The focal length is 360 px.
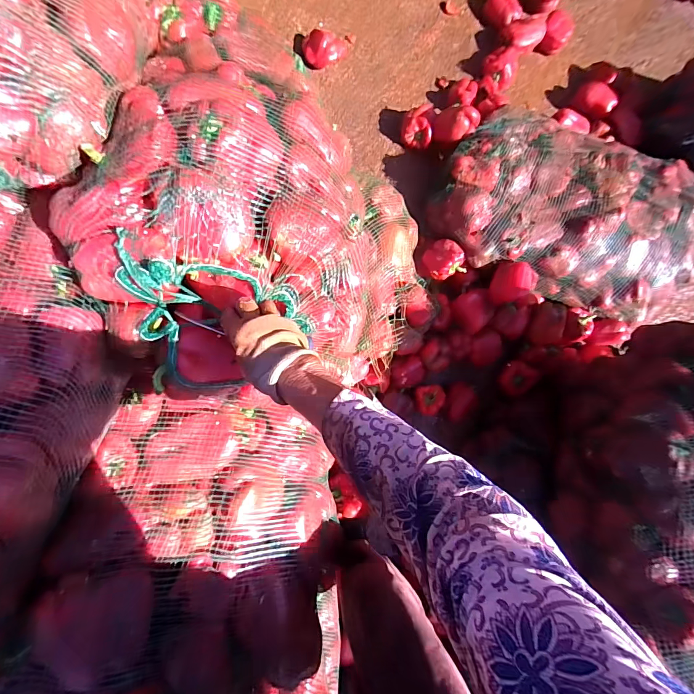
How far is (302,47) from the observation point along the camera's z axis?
101.2 cm

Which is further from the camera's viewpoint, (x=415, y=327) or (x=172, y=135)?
(x=415, y=327)

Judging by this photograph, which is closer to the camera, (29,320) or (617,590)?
(29,320)

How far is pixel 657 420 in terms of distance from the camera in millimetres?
595

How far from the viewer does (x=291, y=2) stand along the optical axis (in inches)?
40.98

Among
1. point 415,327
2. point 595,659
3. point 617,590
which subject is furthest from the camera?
point 415,327

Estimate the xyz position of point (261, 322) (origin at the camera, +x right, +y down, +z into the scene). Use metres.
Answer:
(-0.096, -0.027, 0.397)

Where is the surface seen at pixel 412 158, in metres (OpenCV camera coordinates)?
(0.194, -0.559, 1.053)

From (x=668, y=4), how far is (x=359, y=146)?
1238 millimetres

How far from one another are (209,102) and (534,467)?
918 millimetres

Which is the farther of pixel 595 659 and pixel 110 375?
pixel 110 375

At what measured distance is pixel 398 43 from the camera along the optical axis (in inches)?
42.53

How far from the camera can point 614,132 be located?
1.121 meters

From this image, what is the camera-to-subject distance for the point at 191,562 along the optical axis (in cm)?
48.8

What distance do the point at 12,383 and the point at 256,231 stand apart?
328 mm

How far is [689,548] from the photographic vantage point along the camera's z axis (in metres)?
0.560

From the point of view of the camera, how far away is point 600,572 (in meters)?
0.639

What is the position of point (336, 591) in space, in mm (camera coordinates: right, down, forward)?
(-23, 525, 765)

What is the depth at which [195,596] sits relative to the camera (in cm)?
48.8

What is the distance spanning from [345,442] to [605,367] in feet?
2.152

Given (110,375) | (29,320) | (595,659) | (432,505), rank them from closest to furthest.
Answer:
(595,659)
(432,505)
(29,320)
(110,375)

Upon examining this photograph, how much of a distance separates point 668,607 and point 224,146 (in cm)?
92.6

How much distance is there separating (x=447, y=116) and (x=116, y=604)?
48.07 inches
